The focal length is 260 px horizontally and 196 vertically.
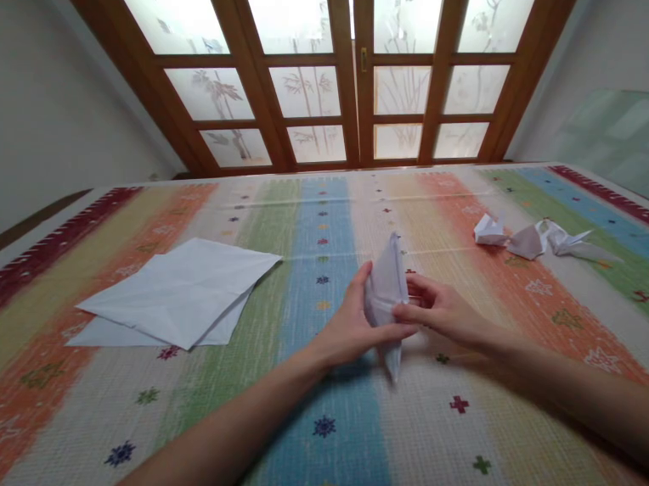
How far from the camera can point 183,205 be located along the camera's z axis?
2.358 feet

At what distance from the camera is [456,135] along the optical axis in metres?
1.94

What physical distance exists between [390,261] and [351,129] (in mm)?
2073

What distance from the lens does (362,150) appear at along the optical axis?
214.1cm

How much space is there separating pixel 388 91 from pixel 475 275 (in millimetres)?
1971

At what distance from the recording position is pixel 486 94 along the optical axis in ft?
5.43

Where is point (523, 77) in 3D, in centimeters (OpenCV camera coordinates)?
(129.7, -145.3, 153.6)

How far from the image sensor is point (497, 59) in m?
1.49

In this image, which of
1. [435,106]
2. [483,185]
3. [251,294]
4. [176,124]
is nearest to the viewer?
[251,294]

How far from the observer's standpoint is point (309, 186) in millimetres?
743

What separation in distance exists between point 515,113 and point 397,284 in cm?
234.9

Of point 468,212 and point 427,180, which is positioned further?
point 427,180

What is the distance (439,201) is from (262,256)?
0.43 metres

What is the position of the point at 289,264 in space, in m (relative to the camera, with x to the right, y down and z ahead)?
(-0.058, 0.051, 0.489)

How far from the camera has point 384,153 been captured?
6.931ft

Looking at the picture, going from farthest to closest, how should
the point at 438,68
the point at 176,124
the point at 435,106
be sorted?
the point at 176,124, the point at 435,106, the point at 438,68

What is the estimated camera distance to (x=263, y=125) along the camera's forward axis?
6.460 feet

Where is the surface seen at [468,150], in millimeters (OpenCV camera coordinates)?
(1194, -1023, 2016)

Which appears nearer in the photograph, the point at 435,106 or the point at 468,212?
the point at 468,212

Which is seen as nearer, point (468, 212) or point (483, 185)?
point (468, 212)

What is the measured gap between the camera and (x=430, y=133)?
1.94m

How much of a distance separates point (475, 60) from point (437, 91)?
0.967ft

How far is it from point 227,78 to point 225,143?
54.3 cm
